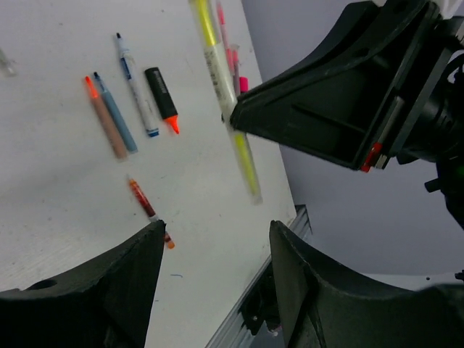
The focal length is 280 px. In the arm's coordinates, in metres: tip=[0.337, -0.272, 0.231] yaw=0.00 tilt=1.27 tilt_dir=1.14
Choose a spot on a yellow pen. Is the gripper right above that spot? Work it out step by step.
Yellow pen: pixel (220, 64)
Going straight down, the gripper lands at: (45, 227)
Error right in the image ≈ -0.018 m (measured parallel to the ground, though from here the point appears right of the landing spot)
Error up in the image ≈ 0.077 m
Image right, in the arm's axes = (cos(yaw), sin(yaw)) = (cos(0.00), sin(0.00)) = (1.000, 0.000)
Image up, in the arm's axes = (-sin(yaw), cos(yaw)) = (0.000, 1.000)
Move = error right · image right + error up · image up = -0.018 · (1.000, 0.000) + 0.077 · (0.000, 1.000) = (-0.018, 0.077) m
New position = tip + move = (0.337, -0.272) + (-0.018, 0.077) = (0.319, -0.195) m
Length of the move = √((-0.018)² + 0.077²) = 0.079 m
Lined up (within 0.02 m)? 0.079 ≥ 0.02, so no
